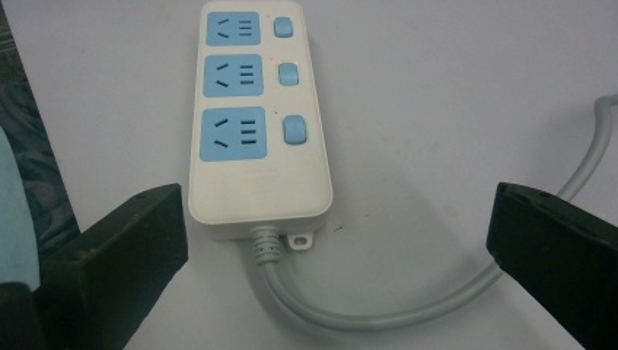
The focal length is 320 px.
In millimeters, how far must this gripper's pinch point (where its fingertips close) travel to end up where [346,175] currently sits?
84

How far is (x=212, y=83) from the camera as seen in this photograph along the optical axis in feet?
0.600

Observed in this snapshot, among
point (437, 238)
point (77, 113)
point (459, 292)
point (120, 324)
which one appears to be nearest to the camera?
point (120, 324)

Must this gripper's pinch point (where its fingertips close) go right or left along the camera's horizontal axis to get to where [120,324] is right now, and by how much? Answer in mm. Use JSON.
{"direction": "left", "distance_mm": 48}

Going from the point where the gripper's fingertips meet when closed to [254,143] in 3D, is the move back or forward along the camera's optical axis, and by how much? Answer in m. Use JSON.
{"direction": "forward", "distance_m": 0.054}

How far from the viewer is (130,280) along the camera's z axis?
0.068m

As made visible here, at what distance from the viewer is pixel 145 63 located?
22.5 cm

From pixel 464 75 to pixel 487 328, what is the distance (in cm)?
17.9

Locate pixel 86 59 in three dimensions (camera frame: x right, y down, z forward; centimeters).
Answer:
(-15.8, -8.2, 22.4)

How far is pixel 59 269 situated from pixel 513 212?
0.101 m

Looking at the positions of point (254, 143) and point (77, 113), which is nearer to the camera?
point (254, 143)

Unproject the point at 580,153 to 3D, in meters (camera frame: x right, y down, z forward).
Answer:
(0.188, -0.014, 0.216)

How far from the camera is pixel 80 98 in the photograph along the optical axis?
208 mm

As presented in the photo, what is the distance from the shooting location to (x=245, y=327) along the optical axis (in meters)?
0.152

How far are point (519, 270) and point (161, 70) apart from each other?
0.235 meters

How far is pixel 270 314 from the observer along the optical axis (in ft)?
0.511

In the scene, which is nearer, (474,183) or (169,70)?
(474,183)

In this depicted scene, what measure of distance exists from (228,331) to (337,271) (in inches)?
2.41

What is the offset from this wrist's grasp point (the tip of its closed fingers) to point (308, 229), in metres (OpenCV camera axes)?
(-0.009, 0.022, 0.052)

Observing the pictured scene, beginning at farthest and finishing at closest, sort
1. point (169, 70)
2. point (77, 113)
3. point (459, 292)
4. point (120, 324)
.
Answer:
point (169, 70), point (77, 113), point (459, 292), point (120, 324)

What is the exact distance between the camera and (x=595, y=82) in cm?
25.1

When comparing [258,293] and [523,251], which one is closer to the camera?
[523,251]

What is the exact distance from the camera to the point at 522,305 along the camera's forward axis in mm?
166

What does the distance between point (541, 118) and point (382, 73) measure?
0.392 ft

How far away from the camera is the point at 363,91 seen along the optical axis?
228 millimetres

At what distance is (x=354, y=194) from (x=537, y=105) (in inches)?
6.41

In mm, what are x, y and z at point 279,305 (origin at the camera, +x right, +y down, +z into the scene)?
(-15, 65, 158)
